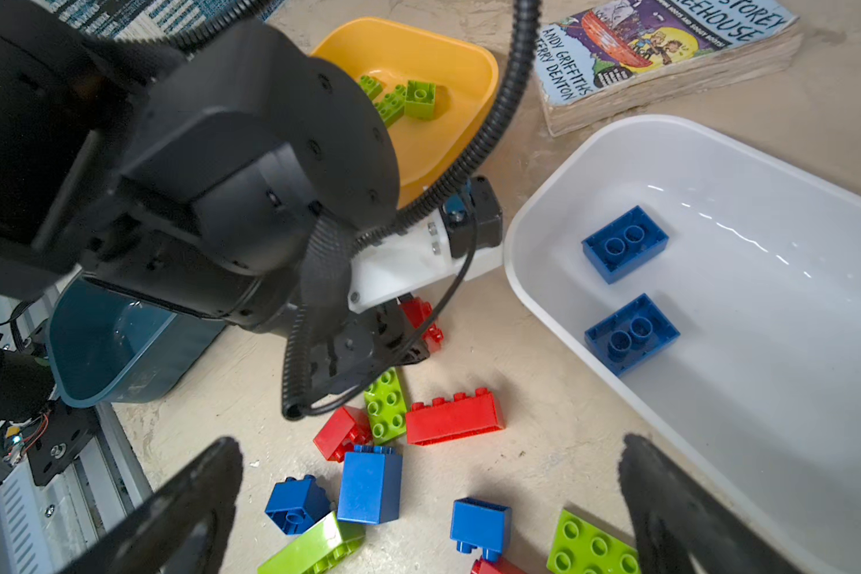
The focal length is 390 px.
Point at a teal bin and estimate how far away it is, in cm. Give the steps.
Location: (123, 347)
Opposite edges: (48, 334), (182, 375)
Size in pixels = sqrt((182 - 48)**2 + (375 - 334)**2) = 140 px
Real size ~ 14.6 cm
Distance from the camera = focal length * real size / size in pixels = 390 * 14.6 / 140 = 40.7 cm
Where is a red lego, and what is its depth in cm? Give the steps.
Location: (466, 417)
Opposite edges: (406, 426), (499, 406)
Size in pixels = sqrt((499 - 406)**2 + (426 - 406)**2) = 95 px
Real size ~ 6.8 cm
Distance from the camera = focal length * real size / size in pixels = 390 * 6.8 / 95 = 27.9 cm
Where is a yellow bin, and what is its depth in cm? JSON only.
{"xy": [389, 51], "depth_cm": 47.5}
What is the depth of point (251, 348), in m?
0.39
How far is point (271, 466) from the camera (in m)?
0.33
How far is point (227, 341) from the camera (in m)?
0.40
